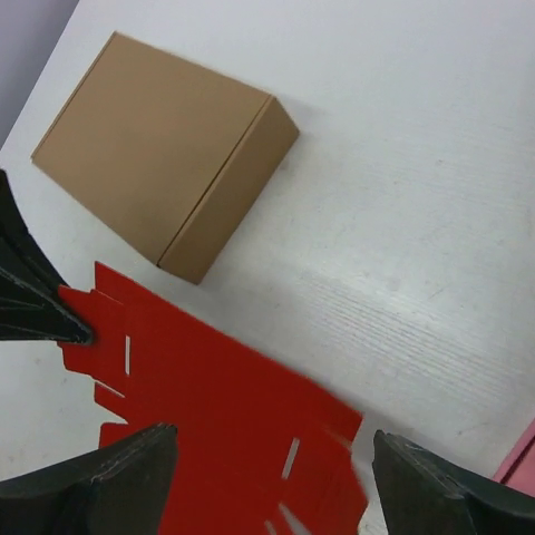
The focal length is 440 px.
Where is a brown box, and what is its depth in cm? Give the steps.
Pixel: (161, 144)
Edges: (110, 226), (213, 72)
Size in the image = √((213 - 110)² + (226 - 72)²) = 185 px
True size ≈ 17.6 cm
Depth = focal length · true size / size in the image = 440 · 17.6 / 185 = 41.9 cm
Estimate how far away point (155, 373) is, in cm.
25.8
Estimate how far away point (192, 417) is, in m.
0.254
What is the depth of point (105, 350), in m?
0.275
